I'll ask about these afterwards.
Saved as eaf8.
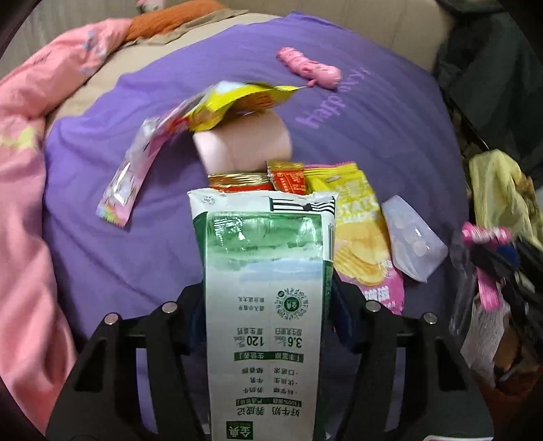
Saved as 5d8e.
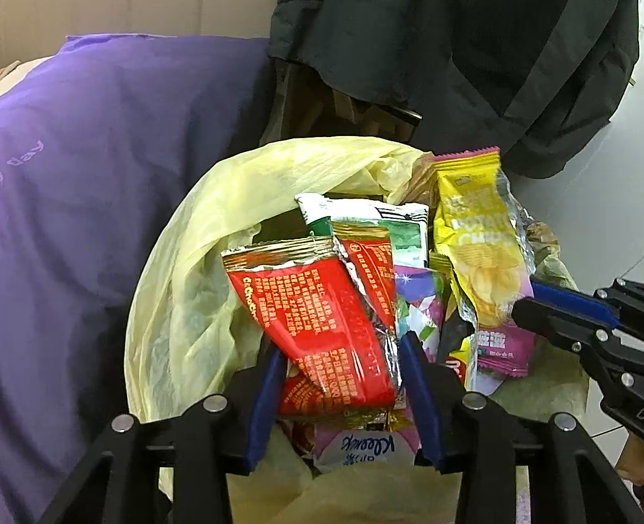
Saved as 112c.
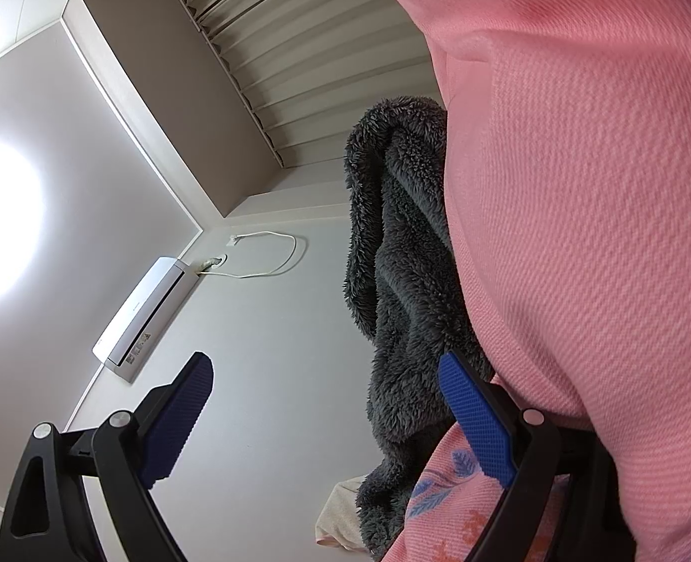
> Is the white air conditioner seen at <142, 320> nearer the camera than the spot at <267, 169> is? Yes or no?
yes
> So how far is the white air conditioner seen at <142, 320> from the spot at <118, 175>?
112.7 centimeters
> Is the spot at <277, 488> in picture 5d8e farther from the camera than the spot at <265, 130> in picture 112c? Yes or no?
no
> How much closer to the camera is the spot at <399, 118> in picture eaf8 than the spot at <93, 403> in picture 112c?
123.0 centimeters
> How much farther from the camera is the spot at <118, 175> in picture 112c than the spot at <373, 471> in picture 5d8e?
161.8 centimeters
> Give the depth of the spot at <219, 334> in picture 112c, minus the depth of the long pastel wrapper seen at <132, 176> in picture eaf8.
132.7 centimeters
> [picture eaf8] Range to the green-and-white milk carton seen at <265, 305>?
7.8 centimeters
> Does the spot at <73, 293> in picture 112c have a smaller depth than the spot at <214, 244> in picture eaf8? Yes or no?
no
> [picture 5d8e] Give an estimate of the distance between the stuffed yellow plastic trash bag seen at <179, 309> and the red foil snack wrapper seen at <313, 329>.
5.4 centimeters
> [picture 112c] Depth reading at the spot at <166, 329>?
165.5 centimeters
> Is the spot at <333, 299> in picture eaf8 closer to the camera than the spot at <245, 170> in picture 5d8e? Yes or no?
yes
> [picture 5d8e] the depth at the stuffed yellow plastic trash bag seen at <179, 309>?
11.4 centimeters
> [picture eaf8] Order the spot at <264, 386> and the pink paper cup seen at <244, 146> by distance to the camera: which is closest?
the spot at <264, 386>
